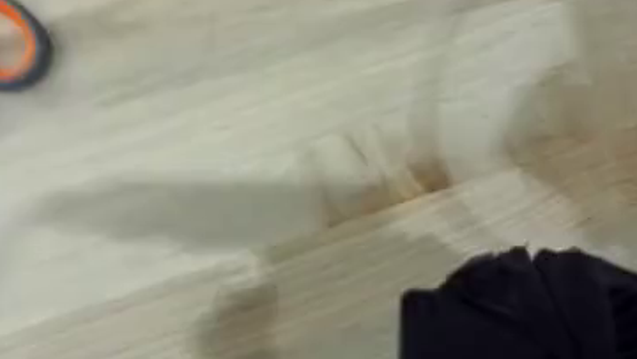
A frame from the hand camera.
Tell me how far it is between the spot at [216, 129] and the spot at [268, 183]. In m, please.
~0.037 m
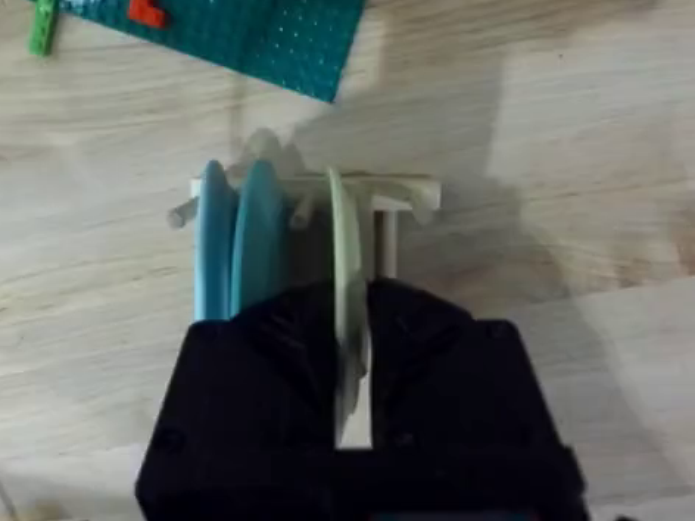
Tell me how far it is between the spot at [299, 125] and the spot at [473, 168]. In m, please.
~0.092 m
